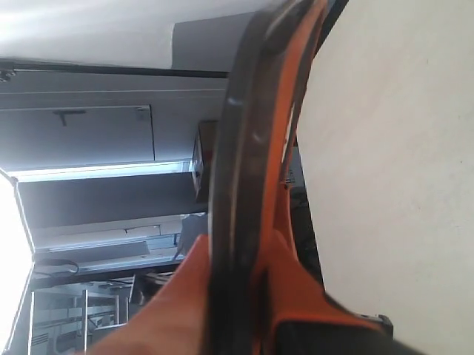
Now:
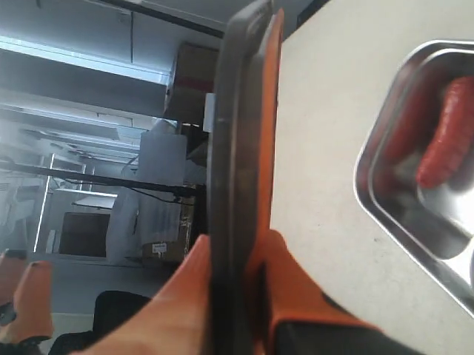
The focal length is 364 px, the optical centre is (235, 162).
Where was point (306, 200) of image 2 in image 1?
[428, 149]
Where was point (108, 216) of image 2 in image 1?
hidden
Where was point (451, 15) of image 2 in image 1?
out of view
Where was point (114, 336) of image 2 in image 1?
on the gripper
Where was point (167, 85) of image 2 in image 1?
[192, 170]
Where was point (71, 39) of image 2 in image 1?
[95, 153]
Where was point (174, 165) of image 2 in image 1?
hidden
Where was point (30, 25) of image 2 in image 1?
[56, 149]
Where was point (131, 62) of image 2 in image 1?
[154, 160]
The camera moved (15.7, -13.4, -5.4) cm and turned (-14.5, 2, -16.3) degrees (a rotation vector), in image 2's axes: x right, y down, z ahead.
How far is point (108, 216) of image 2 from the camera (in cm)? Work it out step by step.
Same point in image 1: hidden, so can't triangulate
Depth by eye ≈ 274.4 cm
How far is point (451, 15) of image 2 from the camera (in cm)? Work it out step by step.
Same point in image 1: out of view, so can't triangulate
Depth by eye ≈ 36.6 cm
